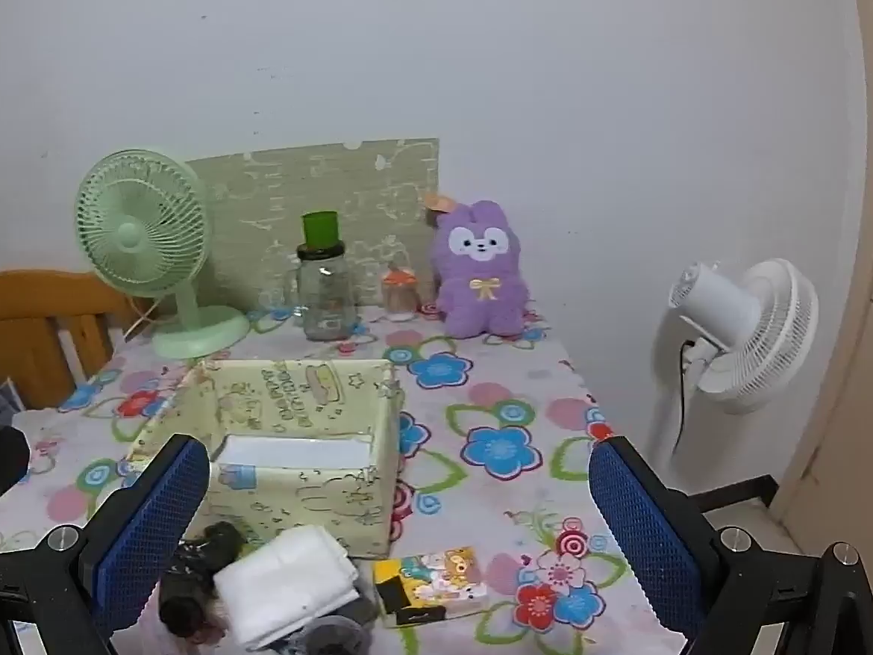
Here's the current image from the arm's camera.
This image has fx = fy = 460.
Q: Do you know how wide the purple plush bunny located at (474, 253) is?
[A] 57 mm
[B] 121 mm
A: B
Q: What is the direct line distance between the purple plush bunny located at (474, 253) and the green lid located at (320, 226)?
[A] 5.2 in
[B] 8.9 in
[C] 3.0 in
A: B
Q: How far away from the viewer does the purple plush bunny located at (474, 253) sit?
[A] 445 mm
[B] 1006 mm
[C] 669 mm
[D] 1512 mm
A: C
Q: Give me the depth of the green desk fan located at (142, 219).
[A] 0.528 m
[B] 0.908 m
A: A
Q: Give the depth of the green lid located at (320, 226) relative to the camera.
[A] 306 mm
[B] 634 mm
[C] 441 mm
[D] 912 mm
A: B
